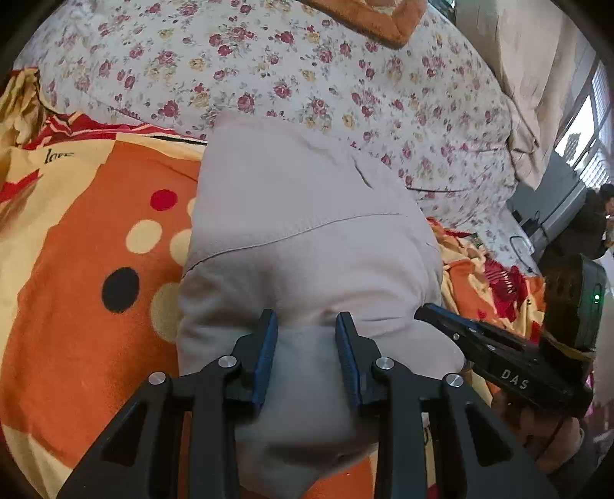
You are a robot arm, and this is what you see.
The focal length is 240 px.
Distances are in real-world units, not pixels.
1. Kindly provide the distance between the spot at pixel [462, 233] and the spot at pixel [267, 273]. Round it.
56 cm
2. Kindly provide the distance between the spot at pixel [456, 126] and the spot at pixel [451, 81]. Round it.
12 cm
3. Kindly provide the distance between the spot at pixel [408, 301] and the spot at pixel [496, 274]. Round it.
45 cm
4. Are the camera and the spot at pixel [462, 233] separated by more than 20 cm?
Yes
5. Could you estimate how far the spot at pixel [267, 273] is from the camera? Round it.
12 cm
6. Find out if the spot at pixel [407, 302] is farther than 7 cm from the camera
Yes
